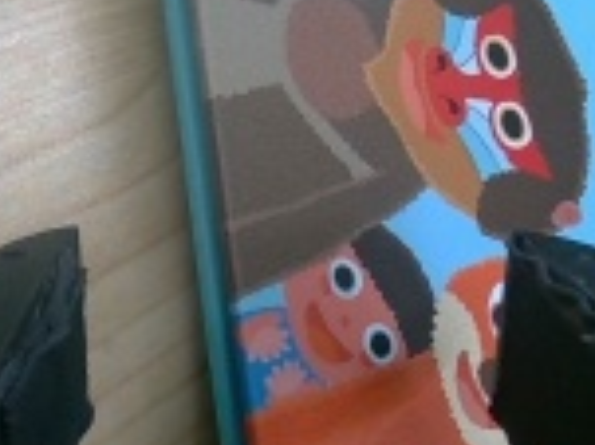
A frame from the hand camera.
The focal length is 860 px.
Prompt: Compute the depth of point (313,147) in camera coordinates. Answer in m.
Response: That's 0.117 meters.

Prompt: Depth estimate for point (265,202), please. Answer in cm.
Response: I'd say 11.1 centimeters.

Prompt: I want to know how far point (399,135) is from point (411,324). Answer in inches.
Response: That's roughly 1.1 inches.

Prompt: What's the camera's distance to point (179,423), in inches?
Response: Somewhere near 4.6 inches.

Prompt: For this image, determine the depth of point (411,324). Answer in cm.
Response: 11.9 centimeters or so.

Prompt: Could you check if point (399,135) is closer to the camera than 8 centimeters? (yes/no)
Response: No.

